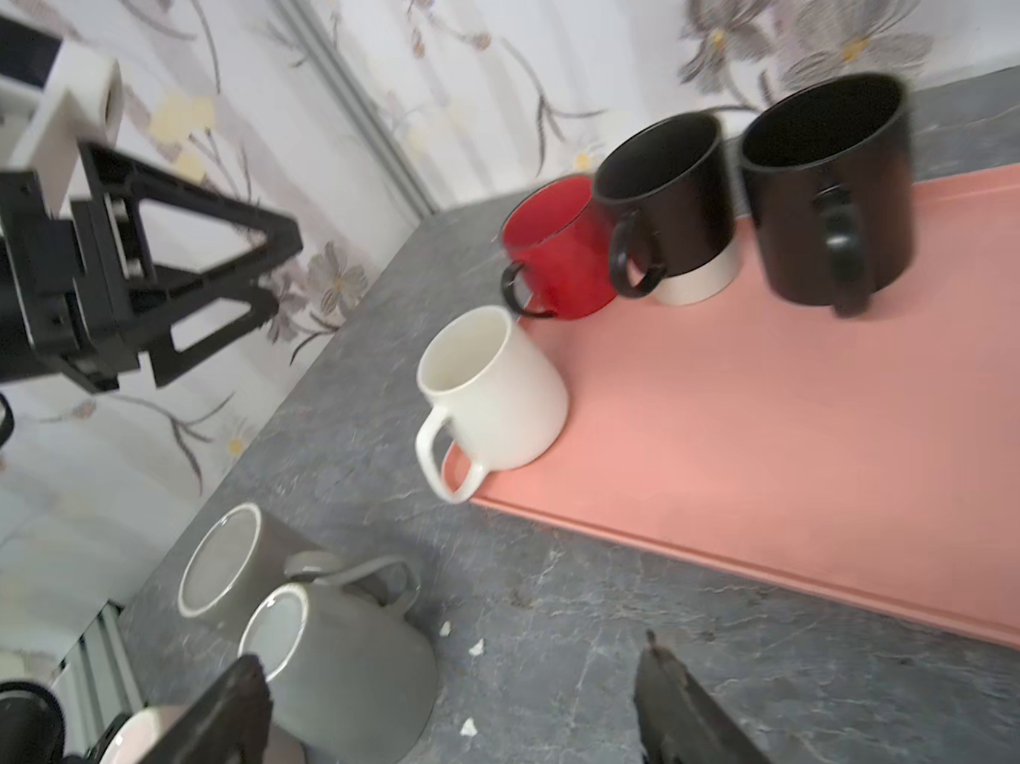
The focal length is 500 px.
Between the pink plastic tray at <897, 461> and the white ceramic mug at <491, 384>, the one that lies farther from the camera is the white ceramic mug.
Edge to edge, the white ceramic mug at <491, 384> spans 0.105 metres.
